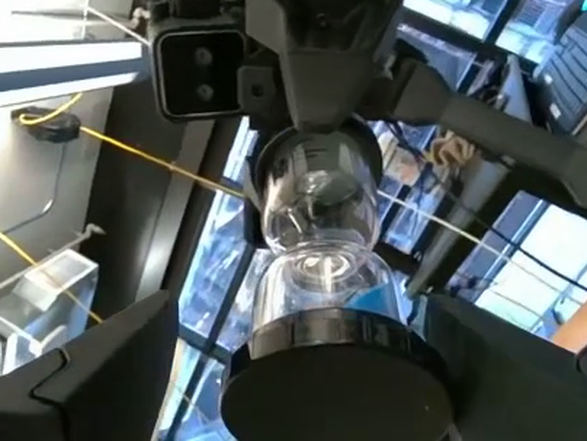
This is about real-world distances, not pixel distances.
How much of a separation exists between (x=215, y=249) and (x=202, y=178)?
0.68m

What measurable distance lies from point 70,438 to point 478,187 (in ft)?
3.33

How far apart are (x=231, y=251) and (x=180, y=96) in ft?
11.80

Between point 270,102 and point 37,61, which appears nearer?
point 270,102

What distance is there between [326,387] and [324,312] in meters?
0.01

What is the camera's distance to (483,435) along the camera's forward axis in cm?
8.5

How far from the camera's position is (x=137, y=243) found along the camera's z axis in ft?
12.29

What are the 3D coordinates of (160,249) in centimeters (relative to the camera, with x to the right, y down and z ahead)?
(-107.5, 23.5, 370.9)

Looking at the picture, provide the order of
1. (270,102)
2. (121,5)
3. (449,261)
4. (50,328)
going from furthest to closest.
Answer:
(121,5) → (50,328) → (449,261) → (270,102)

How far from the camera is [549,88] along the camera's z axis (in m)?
1.06

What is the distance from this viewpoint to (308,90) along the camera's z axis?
0.500 ft

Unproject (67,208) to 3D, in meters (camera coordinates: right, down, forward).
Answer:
(-1.757, -0.090, 3.514)

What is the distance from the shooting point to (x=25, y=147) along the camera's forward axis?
2832 millimetres

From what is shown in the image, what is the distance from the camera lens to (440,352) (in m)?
0.10

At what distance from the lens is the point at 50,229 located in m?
3.41

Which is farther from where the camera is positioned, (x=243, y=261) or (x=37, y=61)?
(x=243, y=261)

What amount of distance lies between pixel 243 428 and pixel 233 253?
12.294 ft

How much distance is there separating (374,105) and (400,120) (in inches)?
1.72

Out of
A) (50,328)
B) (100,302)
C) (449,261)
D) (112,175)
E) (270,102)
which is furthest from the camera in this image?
(100,302)

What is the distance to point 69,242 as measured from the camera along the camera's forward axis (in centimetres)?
372.6

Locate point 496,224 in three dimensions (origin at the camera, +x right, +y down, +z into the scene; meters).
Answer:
(0.397, 0.009, 0.960)

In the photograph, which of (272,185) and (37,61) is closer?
(272,185)

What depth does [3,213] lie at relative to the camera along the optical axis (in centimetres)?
289.3
